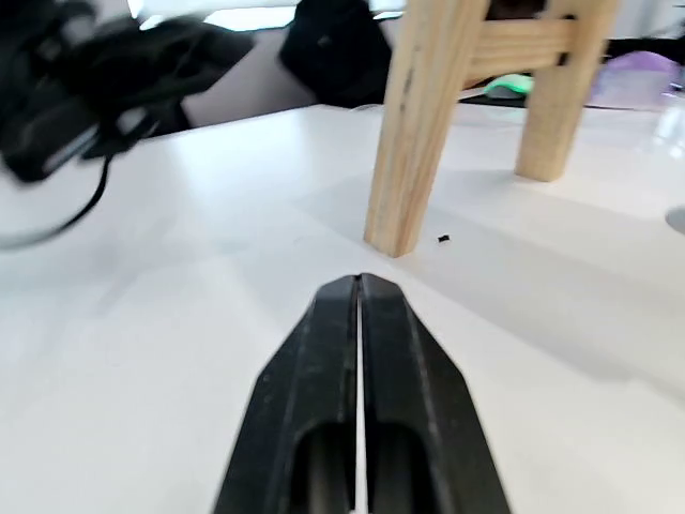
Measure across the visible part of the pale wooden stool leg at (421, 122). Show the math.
Real span ≈ 3.6 cm
Edges: (385, 112), (447, 130)
Span in pixels = √((447 − 385)² + (130 − 112)²) = 65 px
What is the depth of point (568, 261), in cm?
18.8
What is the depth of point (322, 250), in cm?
23.3
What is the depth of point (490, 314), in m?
0.161
